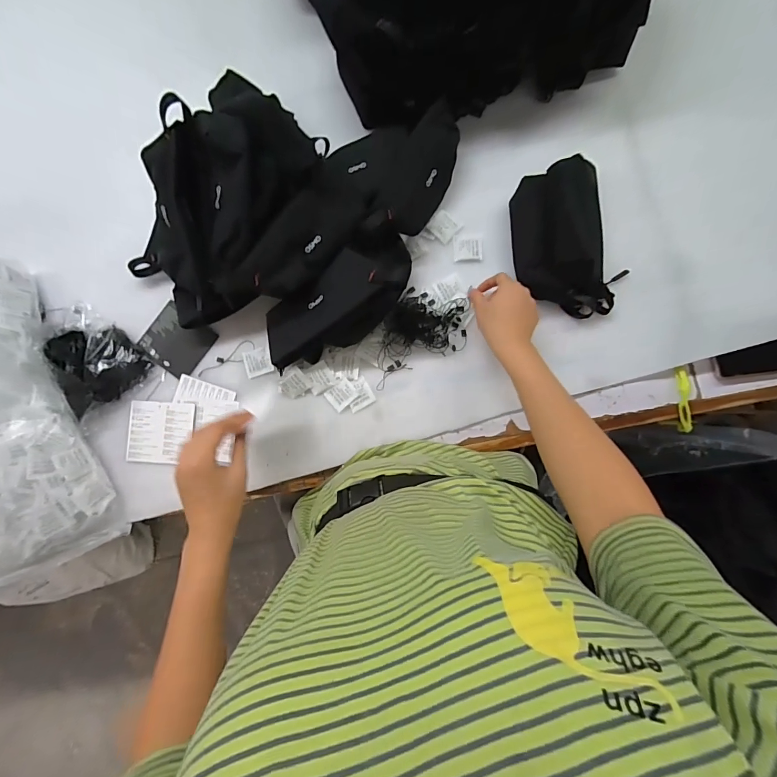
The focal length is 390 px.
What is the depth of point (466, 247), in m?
0.578
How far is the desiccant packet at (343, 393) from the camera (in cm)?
56.5
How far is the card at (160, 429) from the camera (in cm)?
58.2
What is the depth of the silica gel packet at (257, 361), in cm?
57.8
